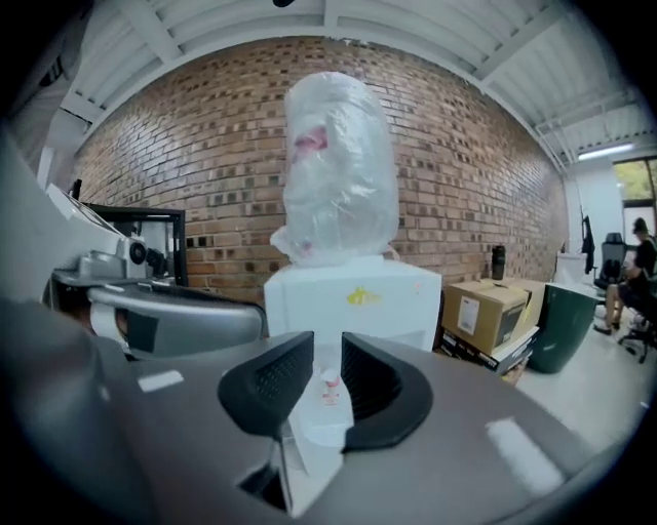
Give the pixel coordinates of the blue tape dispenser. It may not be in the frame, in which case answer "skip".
skip

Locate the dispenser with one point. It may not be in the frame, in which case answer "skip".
(353, 303)

